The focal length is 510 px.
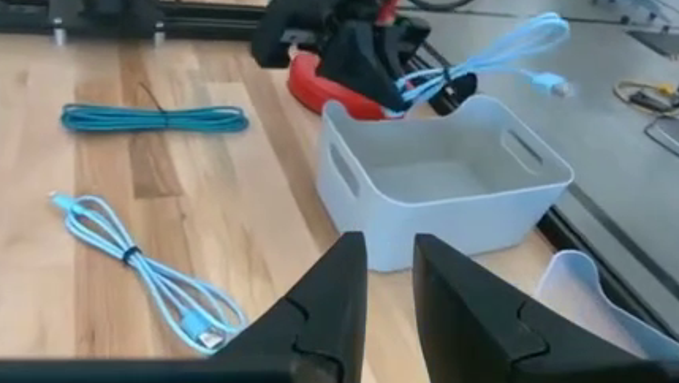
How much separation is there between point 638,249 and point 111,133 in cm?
215.9

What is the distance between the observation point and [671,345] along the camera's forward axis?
38.0 centimetres

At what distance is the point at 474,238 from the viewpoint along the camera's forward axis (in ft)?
1.398

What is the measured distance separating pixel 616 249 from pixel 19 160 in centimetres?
213.6

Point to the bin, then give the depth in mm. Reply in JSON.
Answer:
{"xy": [443, 179], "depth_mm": 526}

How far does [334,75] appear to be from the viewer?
16.26 inches

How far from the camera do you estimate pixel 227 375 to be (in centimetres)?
3.6

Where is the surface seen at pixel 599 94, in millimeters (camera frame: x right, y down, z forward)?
(1649, -620, 3250)

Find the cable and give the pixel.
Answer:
[515, 45]

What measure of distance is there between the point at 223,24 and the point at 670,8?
5370 mm

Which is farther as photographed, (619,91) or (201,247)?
(619,91)

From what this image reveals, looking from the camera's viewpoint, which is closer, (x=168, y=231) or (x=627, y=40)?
(x=168, y=231)

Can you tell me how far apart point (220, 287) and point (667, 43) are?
5085mm

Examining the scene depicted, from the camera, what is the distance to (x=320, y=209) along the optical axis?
457mm

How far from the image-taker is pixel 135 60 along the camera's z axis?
0.586 meters

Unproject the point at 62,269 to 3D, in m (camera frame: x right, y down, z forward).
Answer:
(-0.189, 0.053, 0.354)

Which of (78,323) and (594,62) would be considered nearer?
(78,323)

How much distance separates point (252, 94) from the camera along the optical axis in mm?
582

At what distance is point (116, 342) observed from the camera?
32.4cm
